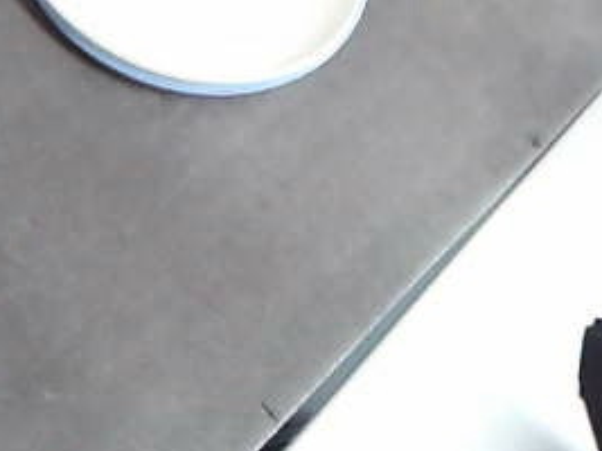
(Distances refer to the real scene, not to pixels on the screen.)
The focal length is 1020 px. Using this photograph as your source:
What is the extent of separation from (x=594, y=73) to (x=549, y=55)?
0.029m

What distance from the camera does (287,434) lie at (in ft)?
1.580

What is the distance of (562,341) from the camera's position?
0.537m

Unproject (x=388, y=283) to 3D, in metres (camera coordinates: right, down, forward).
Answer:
(0.043, 0.028, 0.523)

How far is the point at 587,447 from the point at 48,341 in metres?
0.260

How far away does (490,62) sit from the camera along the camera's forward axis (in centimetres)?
59.3

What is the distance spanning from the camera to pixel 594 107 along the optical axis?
602mm

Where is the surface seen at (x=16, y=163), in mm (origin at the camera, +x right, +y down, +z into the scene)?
(-137, -29, 485)

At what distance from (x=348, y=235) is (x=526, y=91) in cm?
14.8

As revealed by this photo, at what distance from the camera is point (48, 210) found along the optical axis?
0.482m

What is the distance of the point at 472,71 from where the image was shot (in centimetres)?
58.7

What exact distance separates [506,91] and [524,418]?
182mm

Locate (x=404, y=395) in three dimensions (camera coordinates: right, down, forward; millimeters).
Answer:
(48, 79, 504)

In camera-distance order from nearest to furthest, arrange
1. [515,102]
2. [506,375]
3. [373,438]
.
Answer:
[373,438] < [506,375] < [515,102]

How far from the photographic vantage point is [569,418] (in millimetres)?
522

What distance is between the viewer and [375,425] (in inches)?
19.45

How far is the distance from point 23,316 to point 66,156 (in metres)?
0.082

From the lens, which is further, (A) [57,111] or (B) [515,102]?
(B) [515,102]

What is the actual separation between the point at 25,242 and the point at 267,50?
16.2cm

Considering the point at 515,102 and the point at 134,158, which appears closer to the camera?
the point at 134,158

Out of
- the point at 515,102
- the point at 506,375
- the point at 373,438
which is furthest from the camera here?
the point at 515,102

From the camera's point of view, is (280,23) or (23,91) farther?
(280,23)

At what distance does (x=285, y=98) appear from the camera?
0.545 metres
